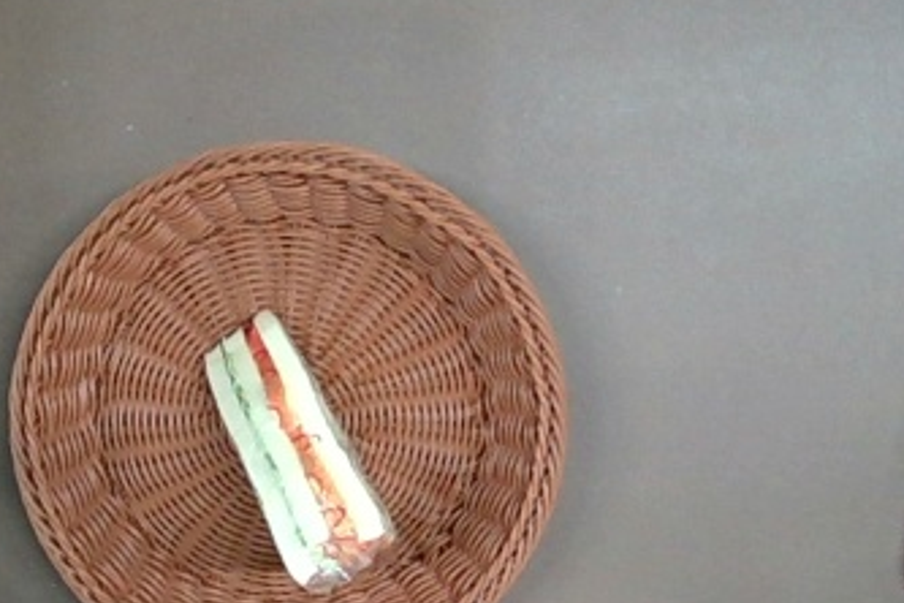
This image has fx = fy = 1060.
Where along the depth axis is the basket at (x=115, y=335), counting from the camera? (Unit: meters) 0.582 m
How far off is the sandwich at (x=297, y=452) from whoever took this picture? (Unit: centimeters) 55.0 cm
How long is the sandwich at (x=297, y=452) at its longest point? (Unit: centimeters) 14.6 cm
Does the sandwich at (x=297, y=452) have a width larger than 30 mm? yes
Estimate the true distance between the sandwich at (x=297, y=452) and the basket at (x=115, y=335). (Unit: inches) 4.9 in
